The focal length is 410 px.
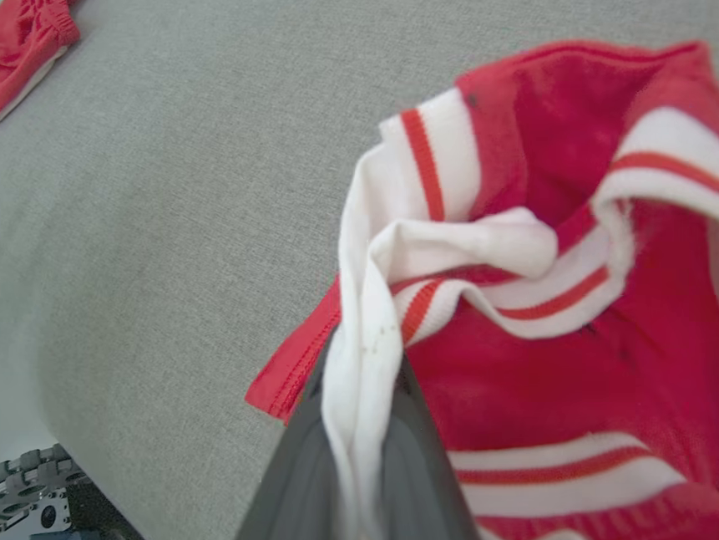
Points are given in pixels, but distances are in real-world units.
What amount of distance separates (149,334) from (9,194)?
21.8 centimetres

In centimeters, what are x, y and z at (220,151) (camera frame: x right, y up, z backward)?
(-8.7, 7.4, -25.8)

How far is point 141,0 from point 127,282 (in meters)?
0.292

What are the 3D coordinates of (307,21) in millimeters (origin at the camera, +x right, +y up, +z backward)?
(-36, 171, -281)

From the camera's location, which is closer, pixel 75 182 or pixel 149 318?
pixel 149 318

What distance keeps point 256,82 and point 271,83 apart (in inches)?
0.49

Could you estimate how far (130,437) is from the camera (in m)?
0.229

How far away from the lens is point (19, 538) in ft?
1.337

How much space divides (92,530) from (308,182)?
1.548 ft

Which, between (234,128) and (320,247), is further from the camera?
(234,128)

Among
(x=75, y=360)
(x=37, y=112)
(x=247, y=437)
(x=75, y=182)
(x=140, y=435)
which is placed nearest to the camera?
(x=247, y=437)

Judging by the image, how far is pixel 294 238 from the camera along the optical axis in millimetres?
218

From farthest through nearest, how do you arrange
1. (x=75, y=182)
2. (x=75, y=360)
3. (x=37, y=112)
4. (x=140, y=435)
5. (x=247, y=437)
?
(x=37, y=112) → (x=75, y=182) → (x=75, y=360) → (x=140, y=435) → (x=247, y=437)

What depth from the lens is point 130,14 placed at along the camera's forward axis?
371 mm

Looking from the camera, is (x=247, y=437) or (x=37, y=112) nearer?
(x=247, y=437)

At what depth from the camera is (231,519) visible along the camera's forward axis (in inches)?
7.63

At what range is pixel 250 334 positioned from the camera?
211 mm

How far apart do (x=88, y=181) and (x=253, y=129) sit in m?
0.138

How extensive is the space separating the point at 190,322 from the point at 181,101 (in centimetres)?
16.2

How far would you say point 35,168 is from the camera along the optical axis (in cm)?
32.9

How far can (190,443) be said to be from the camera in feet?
0.693

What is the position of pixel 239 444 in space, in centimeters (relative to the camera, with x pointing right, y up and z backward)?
(-5.9, -8.5, -19.9)

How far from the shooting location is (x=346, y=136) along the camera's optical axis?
9.05 inches
